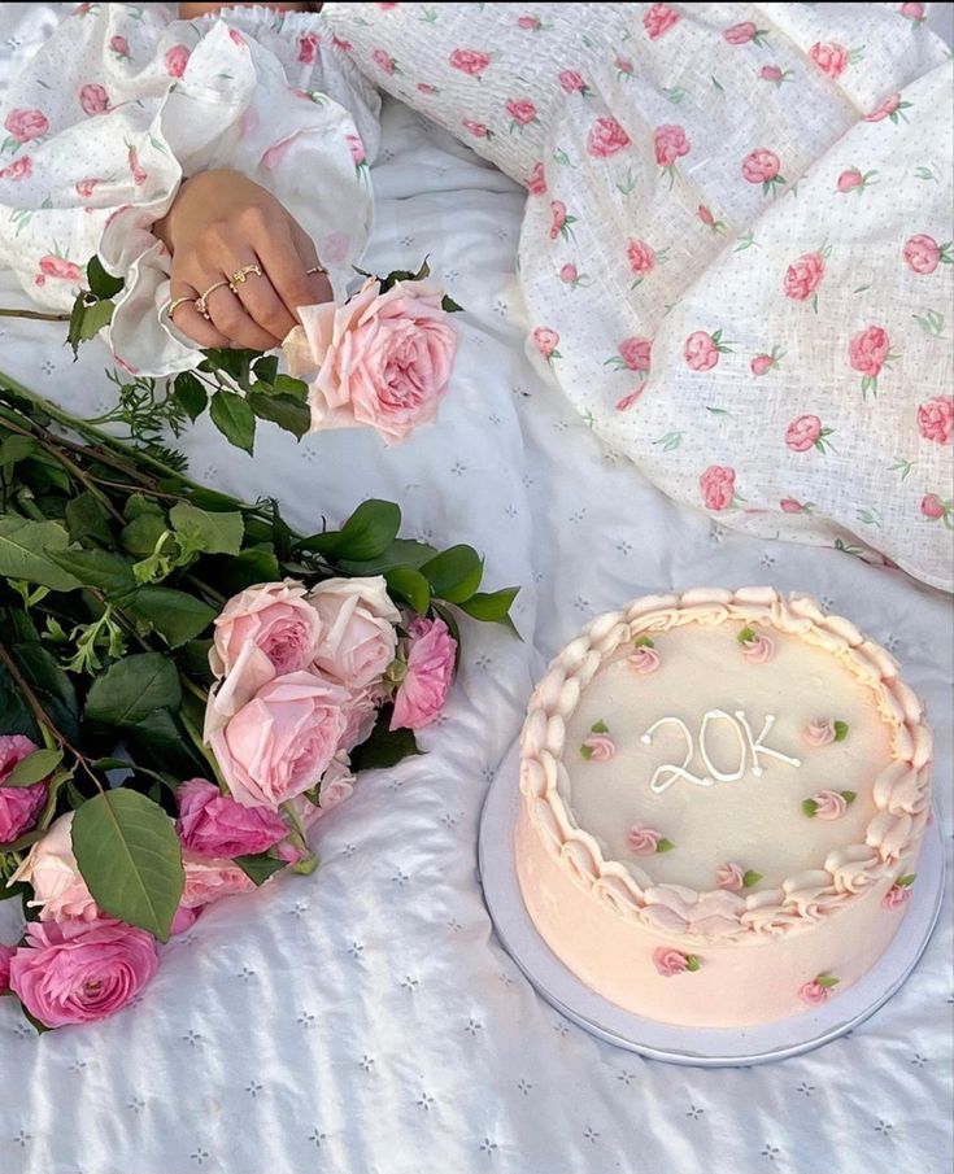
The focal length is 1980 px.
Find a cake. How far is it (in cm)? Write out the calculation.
Location: (722, 804)
Endpoints: (679, 1022), (761, 587)
Span in the image = sqrt((761 - 679)**2 + (1022 - 587)**2) = 443 px
Actual span ~ 22.0 cm
Distance from the camera = focal length * actual span / span in the image = 1980 * 22.0 / 443 = 98.3 cm
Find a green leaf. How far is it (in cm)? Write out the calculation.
Location: (130, 859)
Endpoints: (101, 794), (165, 939)
Span in the image = sqrt((165 - 101)**2 + (939 - 794)**2) = 158 px
Actual span ~ 7.2 cm
Distance from the camera = focal length * actual span / span in the image = 1980 * 7.2 / 158 = 90.2 cm
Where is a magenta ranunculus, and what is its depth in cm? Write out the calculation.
Location: (81, 969)
Endpoints: (11, 983), (157, 954)
Span in the image = sqrt((157 - 11)**2 + (983 - 954)**2) = 149 px
Actual span ~ 7.2 cm
Distance from the camera = focal length * actual span / span in the image = 1980 * 7.2 / 149 = 95.7 cm
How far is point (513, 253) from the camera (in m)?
1.28
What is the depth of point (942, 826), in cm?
107.2
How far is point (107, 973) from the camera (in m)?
0.95
